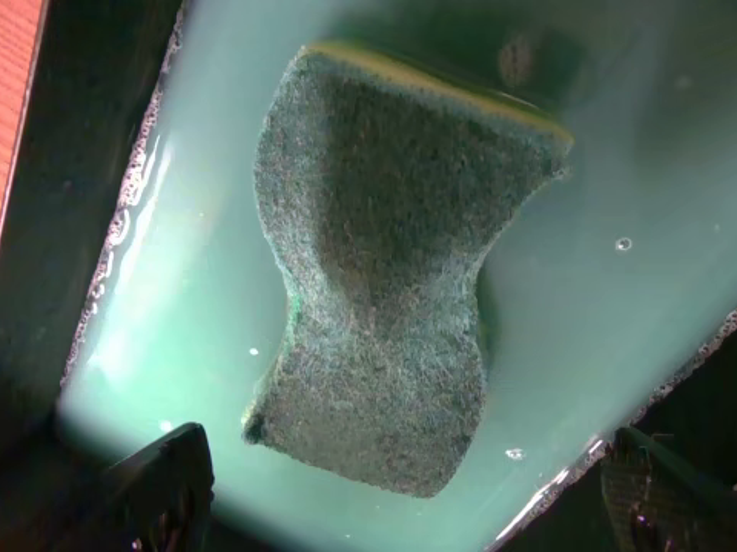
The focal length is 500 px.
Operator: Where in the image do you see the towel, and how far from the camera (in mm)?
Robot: This photo doesn't show any towel.
Operator: What is the distance between the camera and point (226, 201)? Roughly is fine.
Robot: 155 mm.
Operator: what depth is point (464, 32) at
Roughly is fine.
Robot: About 123 mm.
Operator: Kindly provide the distance between the green sponge near (381, 269) and point (267, 492). Roughly is fine.
Robot: It comes to 121 mm.
